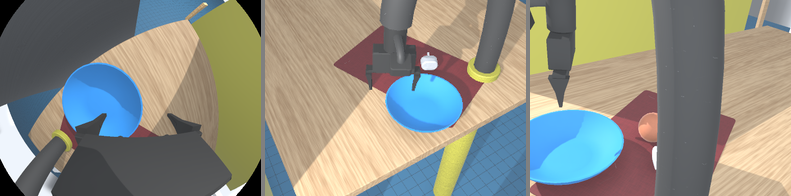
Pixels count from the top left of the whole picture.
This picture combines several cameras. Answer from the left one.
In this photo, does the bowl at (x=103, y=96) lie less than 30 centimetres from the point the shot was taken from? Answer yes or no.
Yes.
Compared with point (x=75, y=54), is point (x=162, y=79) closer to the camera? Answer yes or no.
Yes.
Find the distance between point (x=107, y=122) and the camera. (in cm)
21.8
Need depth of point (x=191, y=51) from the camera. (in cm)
18.2
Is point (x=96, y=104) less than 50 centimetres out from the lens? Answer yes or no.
Yes.
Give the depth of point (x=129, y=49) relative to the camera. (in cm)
18.3
